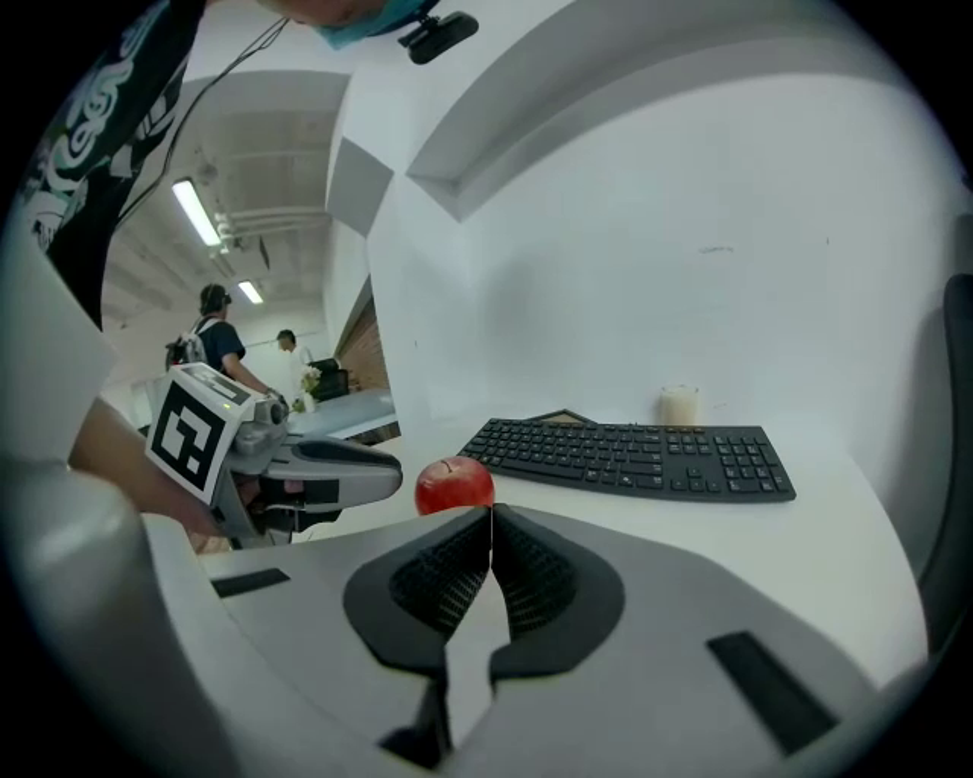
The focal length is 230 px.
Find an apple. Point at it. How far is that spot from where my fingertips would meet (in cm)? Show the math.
Where the fingertips would meet: at (475, 500), depth ~ 10.7 cm
Apple: at (452, 483), depth ~ 20.0 cm
Forward = object depth - fingertip depth = 20.0 - 10.7 = 9.3 cm
Right of the fingertips ~ -2.8 cm
Down from the fingertips ~ 3.1 cm
Straight-line distance = sqrt(forward**2 + right**2 + down**2) = sqrt(9.3**2 + (-2.8)**2 + 3.1**2) = 10.2 cm
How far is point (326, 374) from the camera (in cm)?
252.7
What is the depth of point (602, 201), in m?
0.319
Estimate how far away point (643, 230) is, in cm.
28.9
